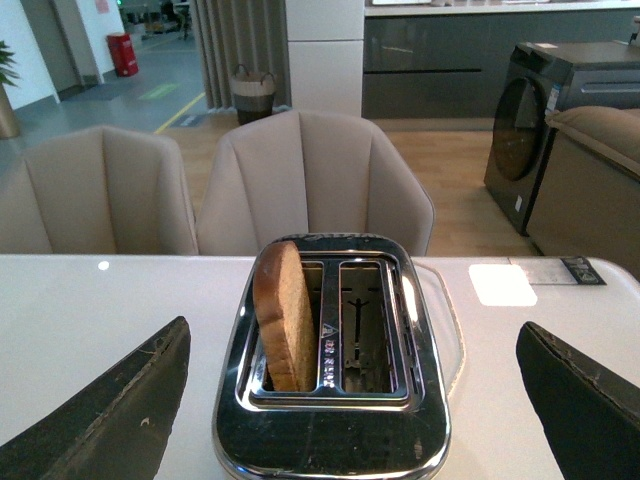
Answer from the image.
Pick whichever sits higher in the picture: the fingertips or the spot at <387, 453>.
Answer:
The fingertips are higher in the picture.
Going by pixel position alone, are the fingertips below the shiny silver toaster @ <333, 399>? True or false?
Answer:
False.
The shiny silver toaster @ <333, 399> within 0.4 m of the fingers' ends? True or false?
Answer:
True
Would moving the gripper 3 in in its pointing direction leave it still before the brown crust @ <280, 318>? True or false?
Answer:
True
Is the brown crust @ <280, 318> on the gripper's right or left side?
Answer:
Left, that's it.
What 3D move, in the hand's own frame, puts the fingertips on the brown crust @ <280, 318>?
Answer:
You'd move 0.035 m to the left, 0.108 m down and 0.132 m forward.
